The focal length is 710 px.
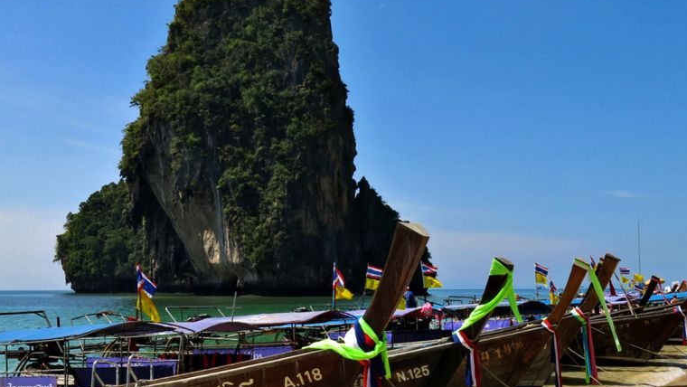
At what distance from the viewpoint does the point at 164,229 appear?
79.7m

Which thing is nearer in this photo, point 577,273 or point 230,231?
point 577,273

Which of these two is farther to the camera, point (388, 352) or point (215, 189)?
point (215, 189)

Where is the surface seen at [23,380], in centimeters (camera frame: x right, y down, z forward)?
(-462, 270, 1037)

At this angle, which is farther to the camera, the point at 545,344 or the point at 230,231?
the point at 230,231

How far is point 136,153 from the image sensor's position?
73.9 meters

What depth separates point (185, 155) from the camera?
7016 cm

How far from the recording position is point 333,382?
7.23m

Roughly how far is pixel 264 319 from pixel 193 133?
59.7 meters

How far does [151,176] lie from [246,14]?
65.1 feet

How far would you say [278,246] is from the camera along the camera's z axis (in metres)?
67.4

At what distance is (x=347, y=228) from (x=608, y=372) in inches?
2340

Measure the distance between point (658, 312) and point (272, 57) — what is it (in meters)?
60.5

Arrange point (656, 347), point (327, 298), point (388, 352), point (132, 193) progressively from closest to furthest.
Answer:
point (388, 352), point (656, 347), point (327, 298), point (132, 193)

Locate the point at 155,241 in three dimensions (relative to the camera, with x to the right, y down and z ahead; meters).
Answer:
(-21.00, 5.41, 79.82)

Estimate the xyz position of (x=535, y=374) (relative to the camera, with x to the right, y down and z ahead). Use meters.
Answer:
(3.24, 3.06, 11.69)

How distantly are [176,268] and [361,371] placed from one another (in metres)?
73.6

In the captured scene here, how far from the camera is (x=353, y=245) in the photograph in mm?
76061

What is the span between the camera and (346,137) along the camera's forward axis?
245 ft

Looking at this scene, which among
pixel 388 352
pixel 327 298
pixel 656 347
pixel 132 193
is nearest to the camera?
pixel 388 352

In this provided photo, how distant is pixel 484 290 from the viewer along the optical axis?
7718 mm

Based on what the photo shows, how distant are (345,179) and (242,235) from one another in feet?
41.3

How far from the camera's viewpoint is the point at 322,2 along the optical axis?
2977 inches
